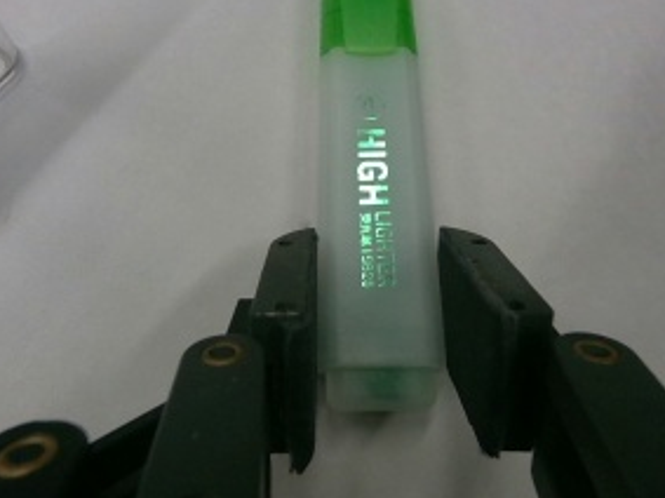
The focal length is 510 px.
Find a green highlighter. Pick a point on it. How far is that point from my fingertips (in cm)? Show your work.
Where the fingertips would meet: at (379, 269), depth: about 11.4 cm
Green highlighter: at (379, 297), depth: about 8.3 cm
Ahead = object depth - fingertip depth = 8.3 - 11.4 = -3.1 cm
Right of the fingertips: about -0.2 cm
Down from the fingertips: about 0.3 cm
Straight-line distance = sqrt(ahead^2 + right^2 + down^2) = sqrt((-3.1)^2 + (-0.2)^2 + 0.3^2) = 3.1 cm
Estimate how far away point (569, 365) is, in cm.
6.5
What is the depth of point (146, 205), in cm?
12.0
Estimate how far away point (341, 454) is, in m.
0.103
